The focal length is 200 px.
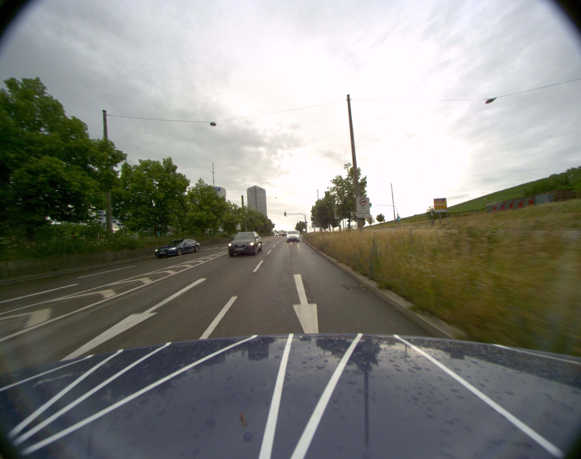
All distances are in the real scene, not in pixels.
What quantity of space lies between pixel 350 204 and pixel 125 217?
22.4 meters

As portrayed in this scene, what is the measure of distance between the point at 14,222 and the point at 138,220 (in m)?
8.25

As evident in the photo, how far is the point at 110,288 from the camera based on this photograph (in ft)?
22.8

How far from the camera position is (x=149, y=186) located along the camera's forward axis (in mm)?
19756

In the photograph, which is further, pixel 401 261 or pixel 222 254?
pixel 222 254

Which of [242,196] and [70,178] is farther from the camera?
[242,196]

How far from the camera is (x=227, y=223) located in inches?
1608

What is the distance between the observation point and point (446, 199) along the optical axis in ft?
110

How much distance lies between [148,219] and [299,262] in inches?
709

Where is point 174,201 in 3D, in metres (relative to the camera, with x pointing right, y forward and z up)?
(-12.34, 21.55, 3.15)

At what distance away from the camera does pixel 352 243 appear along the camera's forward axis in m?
11.7

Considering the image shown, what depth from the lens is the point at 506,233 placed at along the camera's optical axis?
5.65 meters

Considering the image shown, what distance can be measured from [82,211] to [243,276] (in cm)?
1240

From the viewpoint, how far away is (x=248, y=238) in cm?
1617

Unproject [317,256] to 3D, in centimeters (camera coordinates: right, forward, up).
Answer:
(157, 1252, -150)

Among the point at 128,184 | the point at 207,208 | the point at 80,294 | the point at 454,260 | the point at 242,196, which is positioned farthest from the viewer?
the point at 242,196

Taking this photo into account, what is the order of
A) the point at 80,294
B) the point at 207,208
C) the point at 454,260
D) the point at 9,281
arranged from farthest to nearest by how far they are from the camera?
the point at 207,208, the point at 9,281, the point at 80,294, the point at 454,260

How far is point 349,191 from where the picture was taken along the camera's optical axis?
2261 cm

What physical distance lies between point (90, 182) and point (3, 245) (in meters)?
4.72

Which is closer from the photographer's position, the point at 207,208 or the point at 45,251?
the point at 45,251

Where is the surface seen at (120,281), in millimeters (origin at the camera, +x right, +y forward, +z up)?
(-6719, 8004, -1955)

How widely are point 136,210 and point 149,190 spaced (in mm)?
2359

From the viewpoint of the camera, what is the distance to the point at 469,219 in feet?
131
